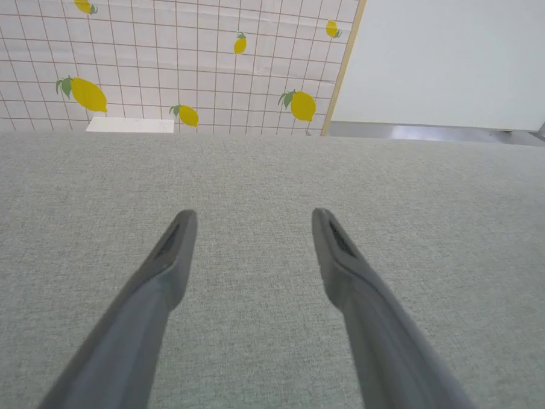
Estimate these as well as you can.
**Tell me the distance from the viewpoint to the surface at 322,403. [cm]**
The depth is 15.5 centimeters.

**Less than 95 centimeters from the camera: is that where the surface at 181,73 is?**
yes

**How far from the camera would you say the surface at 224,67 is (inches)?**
The depth is 30.3 inches.

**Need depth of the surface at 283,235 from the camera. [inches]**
The surface at 283,235 sits about 9.3 inches away.

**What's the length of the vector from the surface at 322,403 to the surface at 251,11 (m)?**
Just about 0.788 meters.

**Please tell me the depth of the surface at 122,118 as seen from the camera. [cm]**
It's about 79.1 centimeters away.

